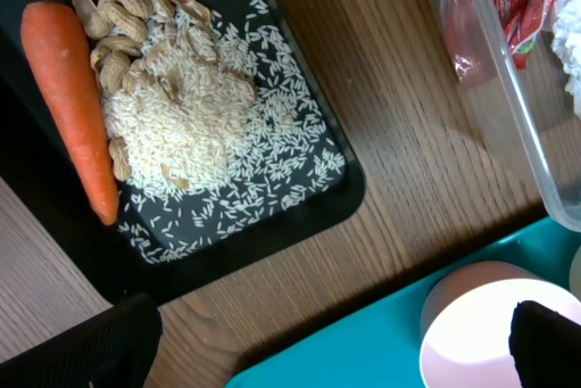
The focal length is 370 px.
From the hand's current position, the carrot is to the left.
Along the tool axis, the carrot sits beyond the tool tip by 139 mm.
Centering the tool tip on the black tray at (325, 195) calls for a sideways translation of 7 mm to the left.
The wrapper lies roughly 201 mm from the fingertips.
The fingertips would draw even with the black tray after a forward move of 158 mm.
